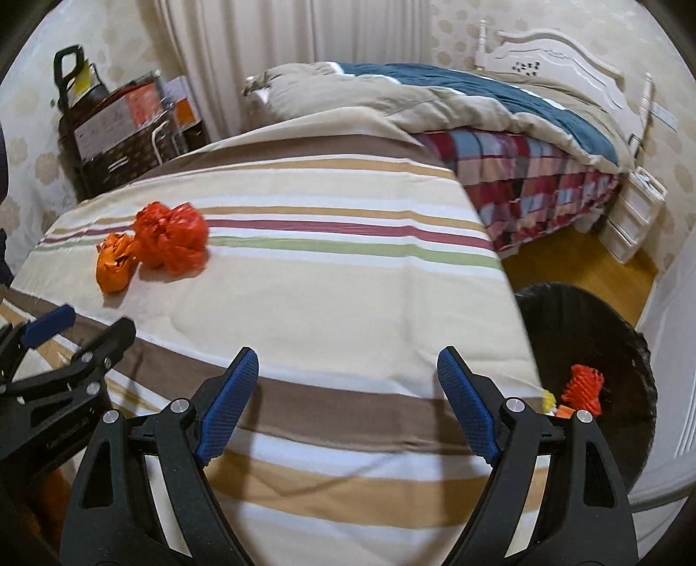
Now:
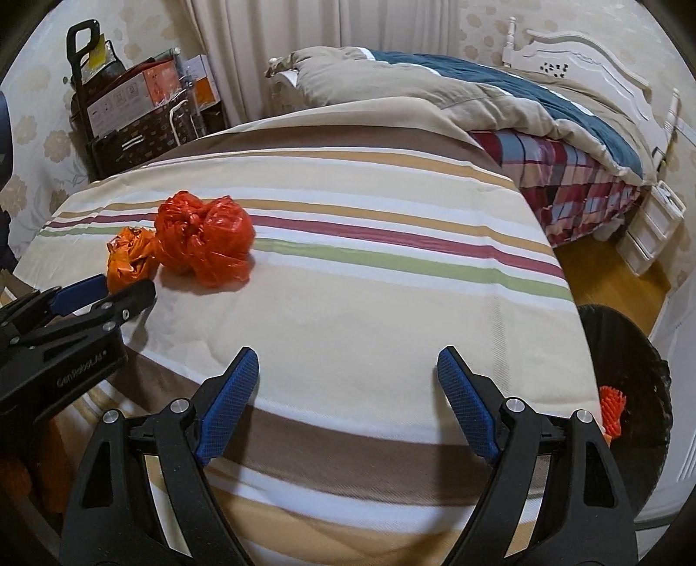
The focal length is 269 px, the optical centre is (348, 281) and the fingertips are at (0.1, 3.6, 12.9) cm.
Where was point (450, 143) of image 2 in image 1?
[392, 143]
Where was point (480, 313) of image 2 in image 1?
[393, 282]
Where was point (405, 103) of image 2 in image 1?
[349, 113]
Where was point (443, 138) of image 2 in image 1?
[385, 140]
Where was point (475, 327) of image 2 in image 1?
[388, 293]
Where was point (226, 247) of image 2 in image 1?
[186, 242]
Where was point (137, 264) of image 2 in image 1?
[120, 261]
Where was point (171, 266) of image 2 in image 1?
[147, 262]
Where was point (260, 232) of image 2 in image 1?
[218, 232]
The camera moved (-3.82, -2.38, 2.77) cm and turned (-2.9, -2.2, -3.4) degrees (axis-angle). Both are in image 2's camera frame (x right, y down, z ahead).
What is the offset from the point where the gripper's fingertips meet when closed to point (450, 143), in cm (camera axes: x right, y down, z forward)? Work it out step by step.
In image 1: (392, 143)
Lens distortion: too large to triangulate
Depth ≈ 24.2 cm
Right of the camera ≈ 10.8 cm
Down from the camera ≈ -14.6 cm
From the fingertips = (right, down, depth) − fingertips = (10.8, -14.6, 24.2) − (0.1, 3.6, 12.9) = (10.7, -18.2, 11.3) cm
Is that point where the fingertips would close? no
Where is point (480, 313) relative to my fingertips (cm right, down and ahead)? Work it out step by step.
In image 1: (393, 282)
Lens distortion: too large to triangulate
Depth ≈ 13.3 cm
Right of the camera ≈ 7.2 cm
Down from the camera ≈ 1.8 cm
From the fingertips = (right, down, depth) − fingertips = (7.2, 1.8, 13.3) − (0.1, 3.6, 12.9) = (7.1, -1.8, 0.4) cm
Is that point where the fingertips would close? no
